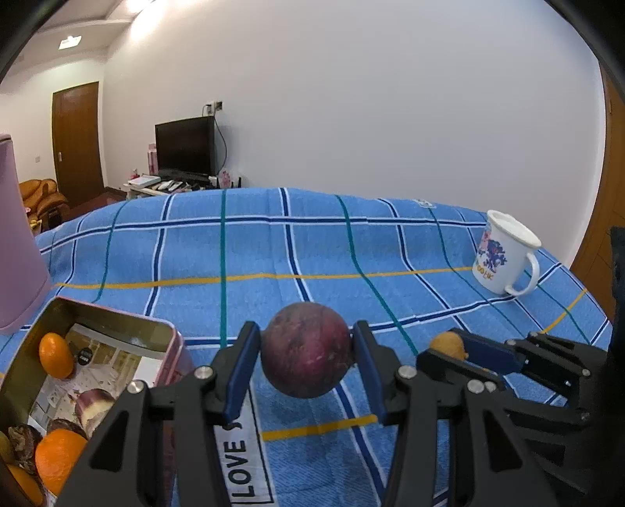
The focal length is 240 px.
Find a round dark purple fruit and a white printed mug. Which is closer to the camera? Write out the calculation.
Round dark purple fruit: pixel (307, 354), depth ≈ 9.9 cm
White printed mug: pixel (506, 245), depth ≈ 23.0 cm
Depths: 9.9 < 23.0
Closer: round dark purple fruit
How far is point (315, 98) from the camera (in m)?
1.088
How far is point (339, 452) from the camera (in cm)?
11.2
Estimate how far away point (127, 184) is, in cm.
166.4
